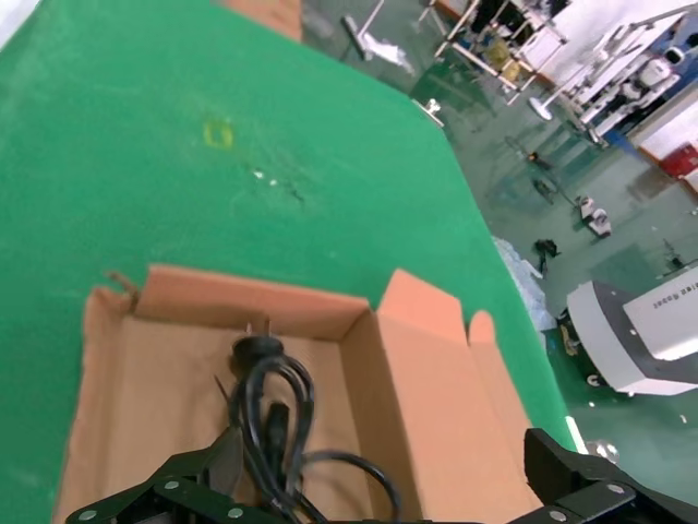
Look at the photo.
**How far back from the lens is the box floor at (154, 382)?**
28.1 cm

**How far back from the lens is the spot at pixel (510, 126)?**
398.8 cm

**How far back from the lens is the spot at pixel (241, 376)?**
31.9 cm

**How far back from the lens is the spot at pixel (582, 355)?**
213.9 cm

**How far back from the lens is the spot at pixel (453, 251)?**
58.6 cm

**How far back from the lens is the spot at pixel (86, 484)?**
20.9 cm

